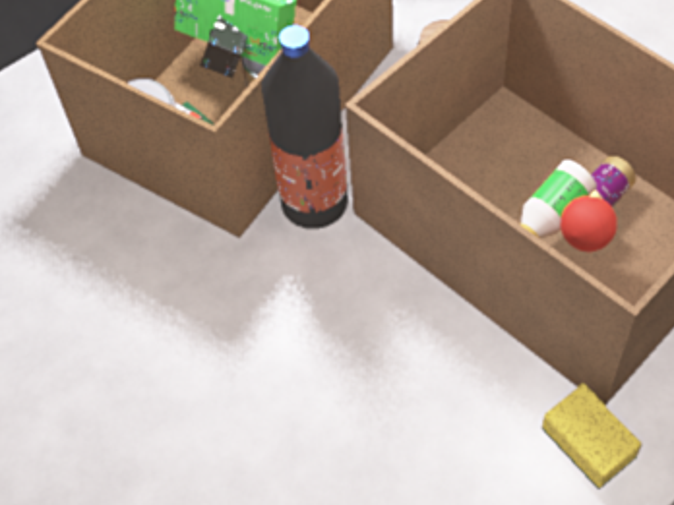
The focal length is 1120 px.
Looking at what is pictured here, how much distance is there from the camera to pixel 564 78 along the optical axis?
1425mm

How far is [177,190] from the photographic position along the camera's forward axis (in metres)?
1.43

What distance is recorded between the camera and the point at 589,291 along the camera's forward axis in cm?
113.1

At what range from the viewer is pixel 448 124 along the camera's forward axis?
58.30 inches

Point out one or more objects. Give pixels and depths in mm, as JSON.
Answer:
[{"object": "ball", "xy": [587, 223], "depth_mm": 1282}, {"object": "bottle", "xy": [556, 198], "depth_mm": 1332}]

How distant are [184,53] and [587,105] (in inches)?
22.72

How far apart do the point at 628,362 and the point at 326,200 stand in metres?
0.41

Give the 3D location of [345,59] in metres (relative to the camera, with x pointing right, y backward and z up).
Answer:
(0.011, -1.467, 0.255)

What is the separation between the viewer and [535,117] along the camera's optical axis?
1.51 meters

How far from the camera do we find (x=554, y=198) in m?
1.33

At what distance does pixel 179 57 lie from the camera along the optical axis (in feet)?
5.26

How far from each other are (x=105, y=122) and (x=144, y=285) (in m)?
0.21

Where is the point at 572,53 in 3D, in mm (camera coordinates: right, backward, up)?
(294, -1379, 249)

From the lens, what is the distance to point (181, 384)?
1333 millimetres
